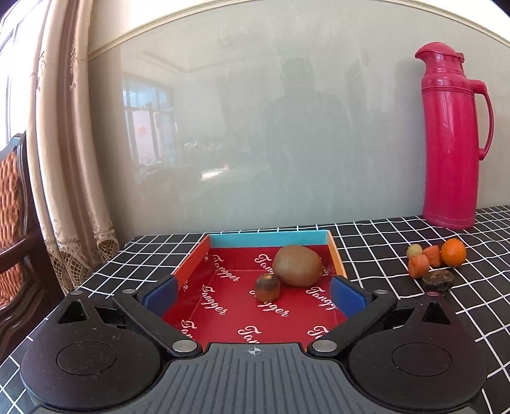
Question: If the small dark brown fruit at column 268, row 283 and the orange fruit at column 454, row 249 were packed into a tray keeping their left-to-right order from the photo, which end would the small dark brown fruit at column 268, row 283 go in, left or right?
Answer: left

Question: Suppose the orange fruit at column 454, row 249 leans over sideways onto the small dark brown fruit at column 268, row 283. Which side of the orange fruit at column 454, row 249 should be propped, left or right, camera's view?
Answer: left

